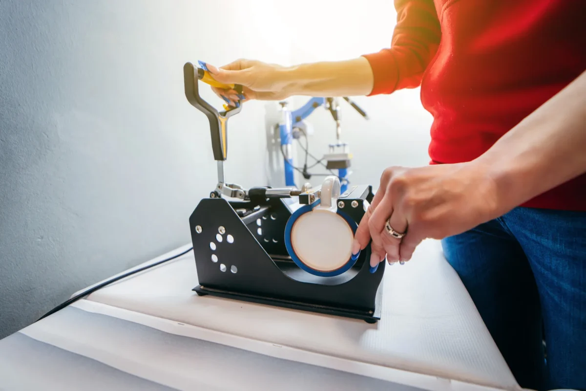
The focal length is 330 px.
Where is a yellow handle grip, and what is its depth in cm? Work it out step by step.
Location: (212, 80)
Edge pixels: (197, 73), (231, 89)
Size in the image = √((231 - 197)² + (89 - 73)²) = 38 px
True size ≈ 5.1 cm
Distance = focal length × true size / size in the image = 330 × 5.1 / 38 = 44.3 cm
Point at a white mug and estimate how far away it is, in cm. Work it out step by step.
Location: (322, 234)
Edge pixels: (320, 275), (325, 178)
Size in the image = √((325 - 320)² + (275 - 178)²) = 97 px
True size ≈ 10.9 cm
Distance = focal length × true size / size in the image = 330 × 10.9 / 97 = 37.1 cm
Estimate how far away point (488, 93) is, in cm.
36.4
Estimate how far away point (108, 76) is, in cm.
52.1
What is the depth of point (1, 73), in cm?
39.3
